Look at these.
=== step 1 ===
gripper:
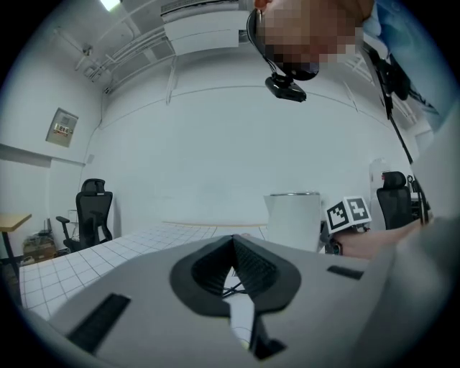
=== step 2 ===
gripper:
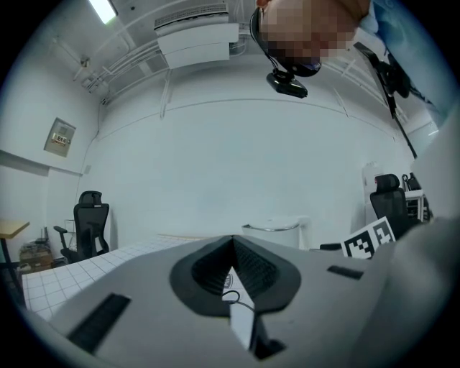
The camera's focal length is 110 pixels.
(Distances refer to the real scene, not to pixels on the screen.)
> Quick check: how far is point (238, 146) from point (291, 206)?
689mm
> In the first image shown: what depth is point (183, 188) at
876mm
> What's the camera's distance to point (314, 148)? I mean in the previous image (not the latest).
831mm
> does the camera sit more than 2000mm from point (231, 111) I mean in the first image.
no
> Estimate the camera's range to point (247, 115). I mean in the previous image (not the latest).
889mm
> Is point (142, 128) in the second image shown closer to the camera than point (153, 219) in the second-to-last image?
no
